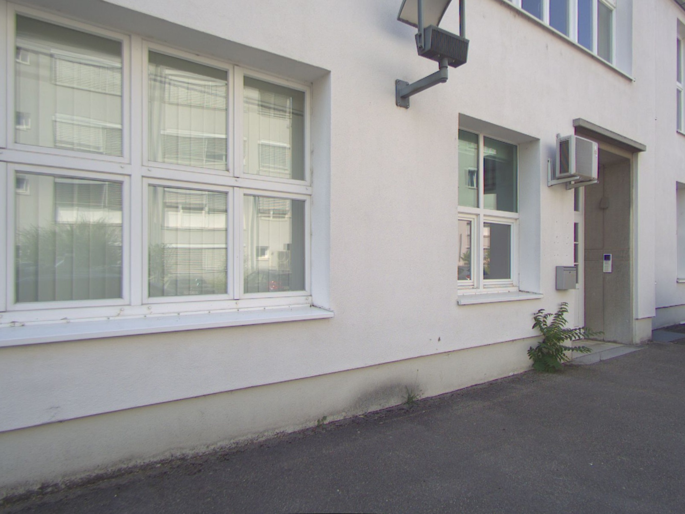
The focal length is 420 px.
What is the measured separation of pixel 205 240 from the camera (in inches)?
152

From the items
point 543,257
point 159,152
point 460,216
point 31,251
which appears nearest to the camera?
point 31,251

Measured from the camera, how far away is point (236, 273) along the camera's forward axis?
155 inches

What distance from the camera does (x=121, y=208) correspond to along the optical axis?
124 inches

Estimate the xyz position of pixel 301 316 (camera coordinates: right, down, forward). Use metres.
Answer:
(-0.36, 0.49, 3.62)

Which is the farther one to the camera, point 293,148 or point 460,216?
point 460,216

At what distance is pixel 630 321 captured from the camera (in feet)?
25.9

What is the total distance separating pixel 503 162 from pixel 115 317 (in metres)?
5.47

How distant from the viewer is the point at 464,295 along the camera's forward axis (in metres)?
5.18

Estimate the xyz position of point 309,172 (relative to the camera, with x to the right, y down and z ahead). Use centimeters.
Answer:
(-32, -77, 403)

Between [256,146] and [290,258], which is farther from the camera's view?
[290,258]

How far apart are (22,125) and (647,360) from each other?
819 cm

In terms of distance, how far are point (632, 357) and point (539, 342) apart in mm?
1990

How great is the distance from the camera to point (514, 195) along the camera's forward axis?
6172 millimetres

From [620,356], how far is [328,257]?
5518 millimetres

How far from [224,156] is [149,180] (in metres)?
0.65

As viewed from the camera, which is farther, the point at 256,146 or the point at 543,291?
the point at 543,291

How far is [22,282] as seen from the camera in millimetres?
3043

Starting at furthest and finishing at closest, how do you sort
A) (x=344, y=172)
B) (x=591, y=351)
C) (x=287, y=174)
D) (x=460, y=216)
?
1. (x=591, y=351)
2. (x=460, y=216)
3. (x=287, y=174)
4. (x=344, y=172)

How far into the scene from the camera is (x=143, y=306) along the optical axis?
3.22 m

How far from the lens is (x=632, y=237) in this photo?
25.8 ft

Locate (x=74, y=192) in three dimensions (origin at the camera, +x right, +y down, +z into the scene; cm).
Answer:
(-207, -48, 323)

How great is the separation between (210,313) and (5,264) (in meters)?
1.45
